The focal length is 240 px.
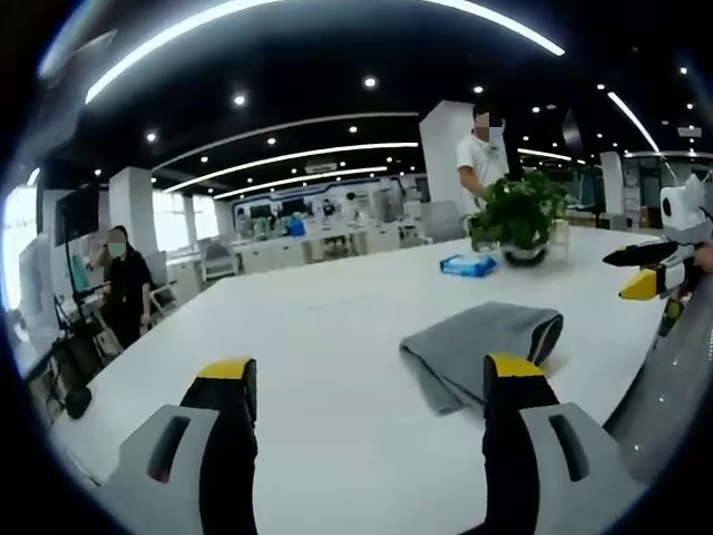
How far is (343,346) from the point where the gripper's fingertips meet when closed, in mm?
300

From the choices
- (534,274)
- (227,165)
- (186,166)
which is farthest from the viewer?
(227,165)

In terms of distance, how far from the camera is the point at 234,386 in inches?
2.90

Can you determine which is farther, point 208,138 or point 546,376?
point 208,138

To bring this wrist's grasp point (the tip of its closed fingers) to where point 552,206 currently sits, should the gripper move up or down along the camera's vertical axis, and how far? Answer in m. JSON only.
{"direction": "up", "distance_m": 0.213}

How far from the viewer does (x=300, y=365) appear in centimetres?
35.2

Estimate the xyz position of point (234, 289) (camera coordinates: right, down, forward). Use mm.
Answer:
(-560, 125, 894)

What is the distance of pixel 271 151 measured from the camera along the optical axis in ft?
15.625

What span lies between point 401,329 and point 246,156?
5670mm

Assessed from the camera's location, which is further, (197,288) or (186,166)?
(186,166)

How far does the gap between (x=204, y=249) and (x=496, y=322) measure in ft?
9.858

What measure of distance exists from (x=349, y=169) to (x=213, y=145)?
3.435m

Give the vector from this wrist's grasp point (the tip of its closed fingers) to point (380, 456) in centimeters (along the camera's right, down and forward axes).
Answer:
(1.7, 14.2, 4.8)

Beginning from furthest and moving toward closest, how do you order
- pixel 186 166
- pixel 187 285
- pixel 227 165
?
pixel 227 165, pixel 186 166, pixel 187 285

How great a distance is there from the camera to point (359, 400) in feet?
0.859

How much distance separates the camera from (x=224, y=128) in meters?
3.094

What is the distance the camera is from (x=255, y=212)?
5.738 metres

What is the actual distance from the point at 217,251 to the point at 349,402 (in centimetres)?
287.0

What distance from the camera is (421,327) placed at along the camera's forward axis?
17.05 inches

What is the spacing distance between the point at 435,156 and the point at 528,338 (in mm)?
4388

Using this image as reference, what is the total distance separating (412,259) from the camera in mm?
1018

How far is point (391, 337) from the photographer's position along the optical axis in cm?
41.4

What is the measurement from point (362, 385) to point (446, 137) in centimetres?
424.6

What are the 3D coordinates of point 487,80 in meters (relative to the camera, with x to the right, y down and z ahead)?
(2.120, -3.119, 2.822)

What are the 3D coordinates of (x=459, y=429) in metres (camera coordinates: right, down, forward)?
(0.099, 0.179, 0.187)

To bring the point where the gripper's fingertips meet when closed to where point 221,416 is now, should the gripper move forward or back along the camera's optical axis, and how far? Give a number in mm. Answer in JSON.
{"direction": "back", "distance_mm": 68}
